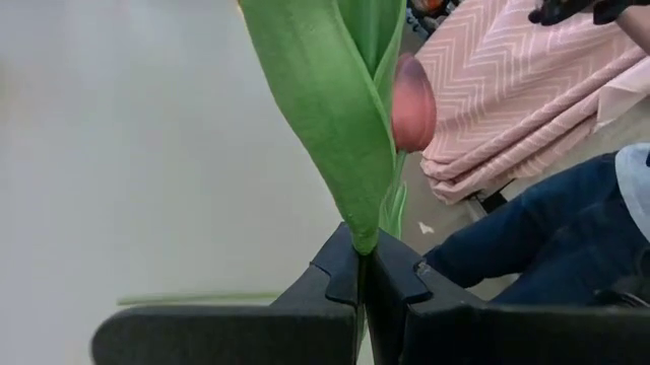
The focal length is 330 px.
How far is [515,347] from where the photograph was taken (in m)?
0.035

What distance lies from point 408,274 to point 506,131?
1947mm

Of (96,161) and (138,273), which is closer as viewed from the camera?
(138,273)

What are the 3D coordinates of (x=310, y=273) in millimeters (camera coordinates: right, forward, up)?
(-4, 71, -19)

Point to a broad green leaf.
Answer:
(325,112)

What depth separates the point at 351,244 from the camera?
0.086m

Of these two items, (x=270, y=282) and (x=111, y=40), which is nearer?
(x=270, y=282)

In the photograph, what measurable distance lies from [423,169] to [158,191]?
76.83 inches

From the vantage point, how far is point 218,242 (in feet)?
1.184

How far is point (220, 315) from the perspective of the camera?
35 millimetres

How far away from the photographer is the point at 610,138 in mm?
1484

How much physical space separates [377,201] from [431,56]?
7.523 feet

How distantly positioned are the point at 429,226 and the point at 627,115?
100.8 cm

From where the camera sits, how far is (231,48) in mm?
564

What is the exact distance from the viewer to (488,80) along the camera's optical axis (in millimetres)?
1812

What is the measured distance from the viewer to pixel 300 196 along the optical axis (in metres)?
0.450

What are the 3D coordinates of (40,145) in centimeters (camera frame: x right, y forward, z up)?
(-29.4, 33.3, 4.2)

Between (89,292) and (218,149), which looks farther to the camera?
(218,149)
